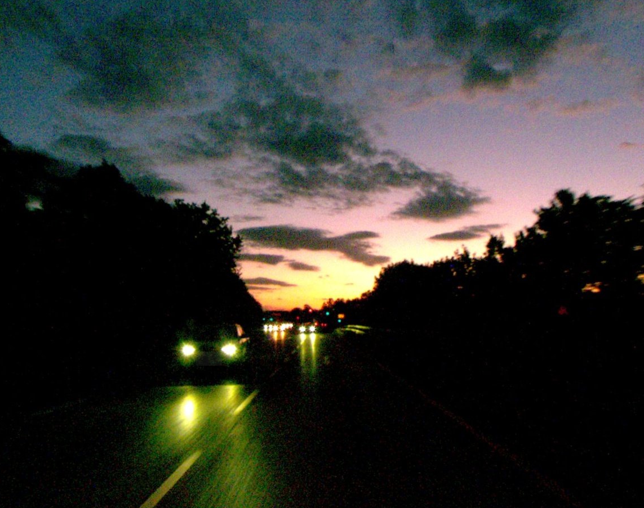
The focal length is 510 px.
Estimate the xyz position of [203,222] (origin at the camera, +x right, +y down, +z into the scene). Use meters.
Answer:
(-14.67, -3.66, 63.50)

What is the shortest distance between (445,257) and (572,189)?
34557 mm

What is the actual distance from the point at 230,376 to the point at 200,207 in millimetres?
52956

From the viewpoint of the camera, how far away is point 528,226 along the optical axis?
143 ft

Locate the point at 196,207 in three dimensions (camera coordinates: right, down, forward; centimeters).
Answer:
(-1543, -552, 6394)

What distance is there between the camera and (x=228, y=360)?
15.7 meters

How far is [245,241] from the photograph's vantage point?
65.8m

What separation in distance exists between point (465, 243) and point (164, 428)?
60781 mm

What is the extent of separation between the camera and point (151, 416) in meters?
9.30

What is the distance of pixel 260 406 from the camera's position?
10.1 m

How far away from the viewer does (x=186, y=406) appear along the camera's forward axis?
1029 cm

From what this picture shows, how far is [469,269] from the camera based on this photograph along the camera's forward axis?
63.5 m

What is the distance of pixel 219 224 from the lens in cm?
6344

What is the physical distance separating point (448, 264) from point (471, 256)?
4.09m

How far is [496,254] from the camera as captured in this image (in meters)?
53.4

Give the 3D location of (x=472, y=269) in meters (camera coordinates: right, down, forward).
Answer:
(18.33, 1.96, 63.55)
